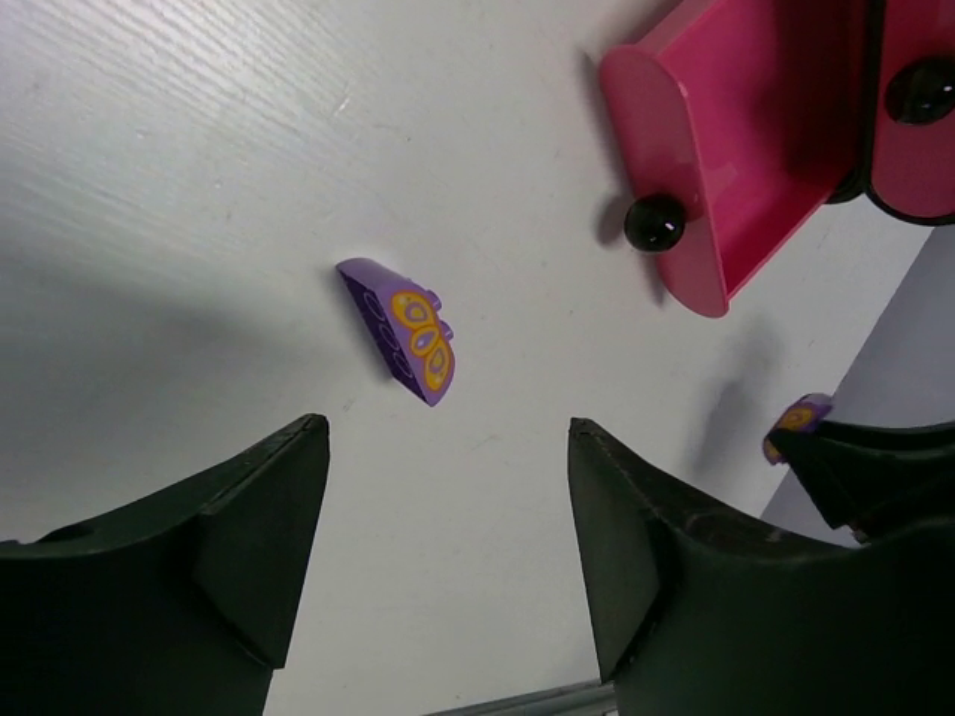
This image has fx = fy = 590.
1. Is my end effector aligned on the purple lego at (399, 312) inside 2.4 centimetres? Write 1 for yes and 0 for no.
0
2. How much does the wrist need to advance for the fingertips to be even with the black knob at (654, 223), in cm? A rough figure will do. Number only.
16
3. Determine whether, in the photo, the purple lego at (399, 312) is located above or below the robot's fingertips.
above
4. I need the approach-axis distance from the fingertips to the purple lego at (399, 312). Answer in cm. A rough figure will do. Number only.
7
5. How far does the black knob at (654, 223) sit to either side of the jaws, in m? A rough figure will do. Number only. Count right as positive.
+0.10
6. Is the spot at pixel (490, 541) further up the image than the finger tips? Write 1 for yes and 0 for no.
0
